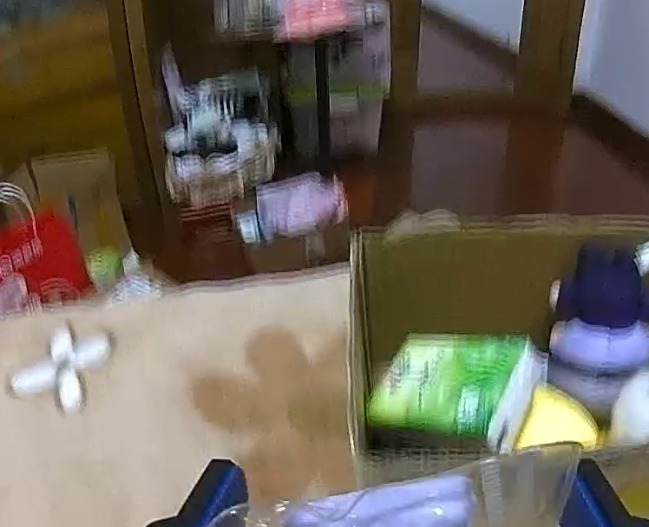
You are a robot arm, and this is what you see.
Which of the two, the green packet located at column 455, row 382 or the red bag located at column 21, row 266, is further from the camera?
I think the red bag.
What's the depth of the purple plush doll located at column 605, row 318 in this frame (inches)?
10.5 inches or so.
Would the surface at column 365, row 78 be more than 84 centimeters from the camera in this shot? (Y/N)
Y.
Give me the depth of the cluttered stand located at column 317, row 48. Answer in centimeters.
Maybe 117.6 centimeters.
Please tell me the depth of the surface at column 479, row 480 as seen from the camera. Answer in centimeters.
The surface at column 479, row 480 sits about 9.1 centimeters away.
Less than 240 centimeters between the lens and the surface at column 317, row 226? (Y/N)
Y.
